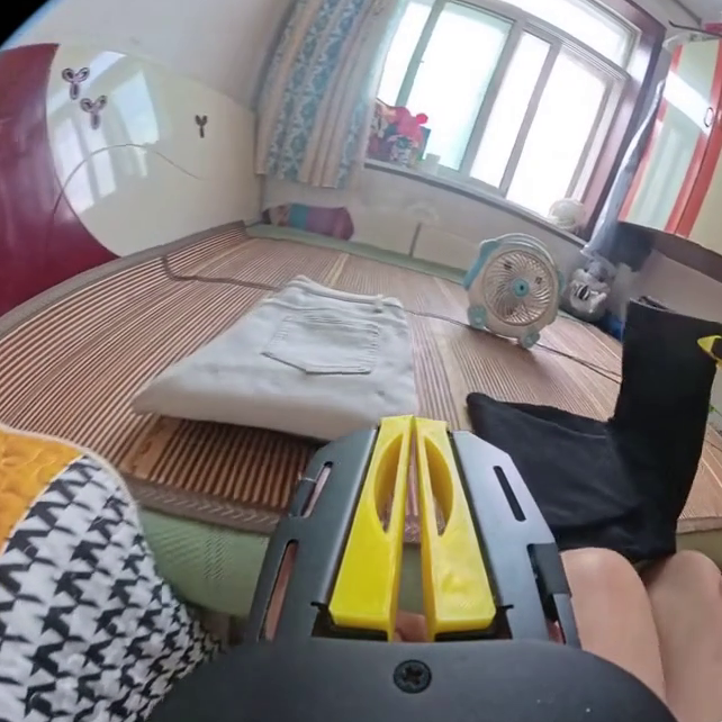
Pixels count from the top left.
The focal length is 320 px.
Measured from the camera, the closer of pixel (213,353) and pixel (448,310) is pixel (213,353).
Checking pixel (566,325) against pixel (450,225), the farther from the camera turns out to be pixel (450,225).
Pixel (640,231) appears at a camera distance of 4.4 feet.
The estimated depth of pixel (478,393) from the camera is 2.0 feet.
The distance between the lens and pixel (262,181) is 5.8 feet.
